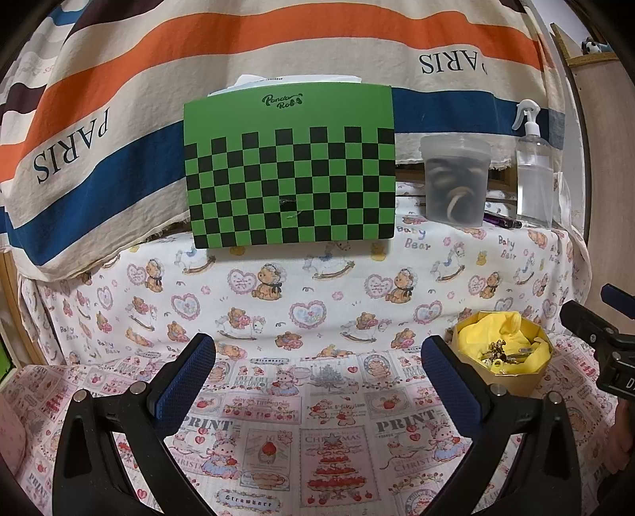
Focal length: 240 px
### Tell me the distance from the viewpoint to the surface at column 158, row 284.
roughly 22.6 centimetres

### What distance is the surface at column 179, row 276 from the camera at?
roughly 22.3 centimetres

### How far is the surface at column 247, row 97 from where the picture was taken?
roughly 15.2 centimetres

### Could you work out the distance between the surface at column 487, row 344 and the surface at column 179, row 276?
roughly 34.7 centimetres

